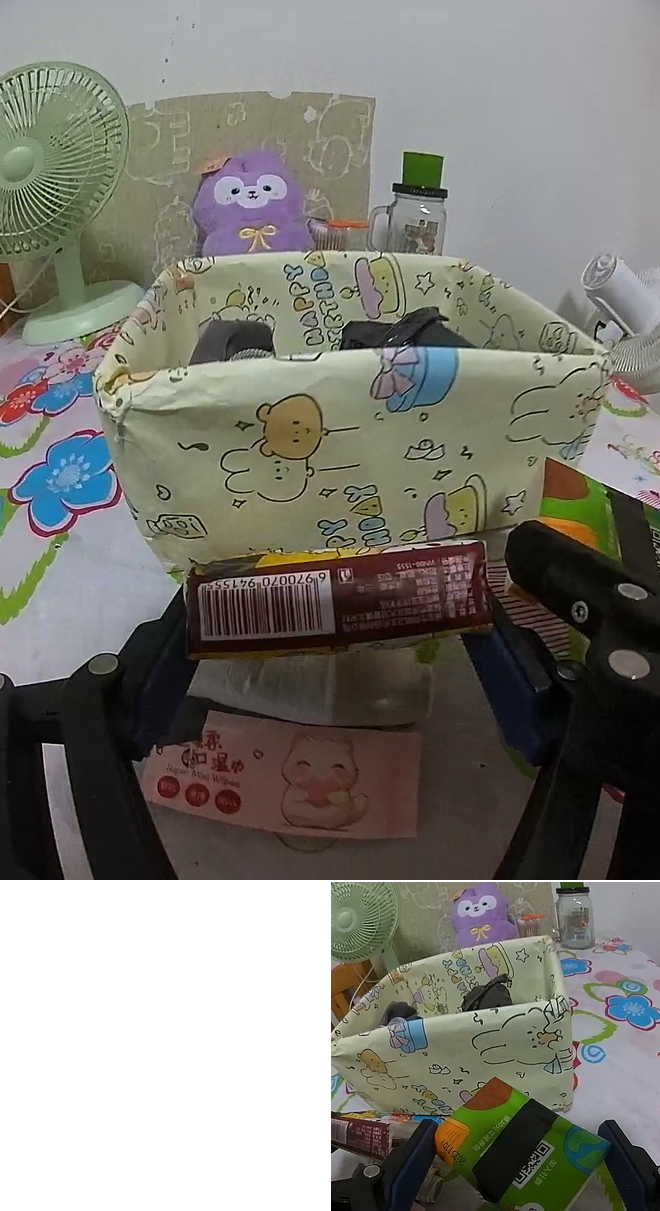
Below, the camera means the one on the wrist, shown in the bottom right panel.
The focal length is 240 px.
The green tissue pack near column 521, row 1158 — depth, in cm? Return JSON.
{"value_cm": 9.0}

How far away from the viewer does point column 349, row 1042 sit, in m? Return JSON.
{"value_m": 0.148}

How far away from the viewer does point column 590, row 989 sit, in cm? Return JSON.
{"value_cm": 31.2}

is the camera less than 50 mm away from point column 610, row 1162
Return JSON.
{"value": false}

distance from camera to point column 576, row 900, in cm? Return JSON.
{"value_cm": 39.4}

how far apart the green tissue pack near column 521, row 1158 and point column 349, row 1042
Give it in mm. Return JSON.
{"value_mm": 139}

